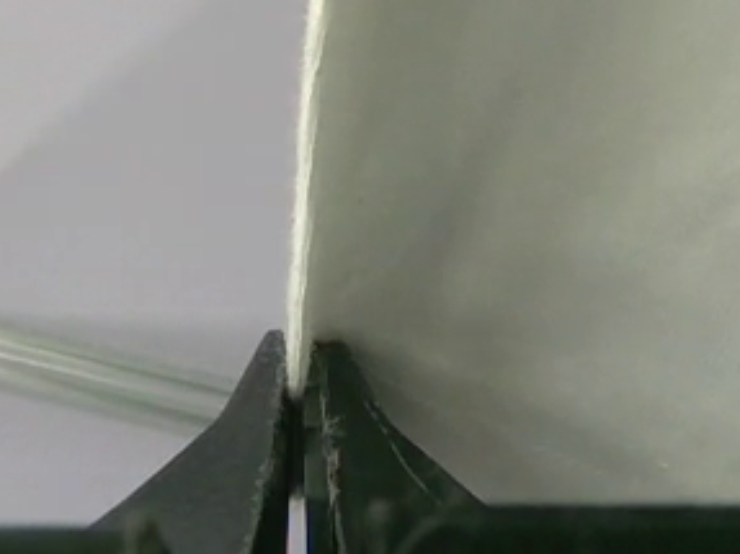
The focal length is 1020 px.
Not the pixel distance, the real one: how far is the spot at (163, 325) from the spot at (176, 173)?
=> 11.3 centimetres
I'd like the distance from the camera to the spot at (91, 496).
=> 60.6 centimetres
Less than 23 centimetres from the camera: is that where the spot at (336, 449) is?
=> yep
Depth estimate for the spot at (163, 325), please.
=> 64.0 centimetres
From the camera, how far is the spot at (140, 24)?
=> 52.4 centimetres
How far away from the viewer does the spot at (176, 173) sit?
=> 57.5 centimetres
